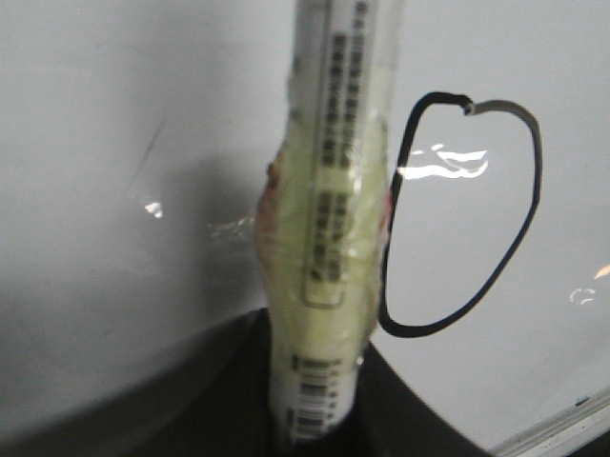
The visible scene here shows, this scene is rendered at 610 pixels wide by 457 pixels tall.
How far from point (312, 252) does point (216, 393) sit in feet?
0.100

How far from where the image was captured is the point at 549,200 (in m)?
0.170

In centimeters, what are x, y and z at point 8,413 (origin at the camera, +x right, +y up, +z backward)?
(-6.2, -4.3, -9.9)

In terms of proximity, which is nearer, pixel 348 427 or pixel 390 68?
pixel 348 427

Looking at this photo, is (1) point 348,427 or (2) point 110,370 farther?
(2) point 110,370

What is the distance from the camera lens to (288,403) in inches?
2.80

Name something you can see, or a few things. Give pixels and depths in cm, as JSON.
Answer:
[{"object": "marker", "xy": [329, 191], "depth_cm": 6.1}]

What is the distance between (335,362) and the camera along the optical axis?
69mm

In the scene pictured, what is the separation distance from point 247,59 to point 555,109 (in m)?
0.112

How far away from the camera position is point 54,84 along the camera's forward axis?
92 mm

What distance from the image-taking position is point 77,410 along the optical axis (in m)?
0.105

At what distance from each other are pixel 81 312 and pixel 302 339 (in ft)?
0.193

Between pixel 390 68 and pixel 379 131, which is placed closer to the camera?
pixel 379 131

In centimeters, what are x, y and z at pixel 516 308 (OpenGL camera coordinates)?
(7.7, -3.6, -17.4)

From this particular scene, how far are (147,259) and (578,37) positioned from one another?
0.154 m

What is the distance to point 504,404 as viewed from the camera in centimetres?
18.2

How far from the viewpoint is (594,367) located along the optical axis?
0.209 m

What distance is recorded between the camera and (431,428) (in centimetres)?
6.8
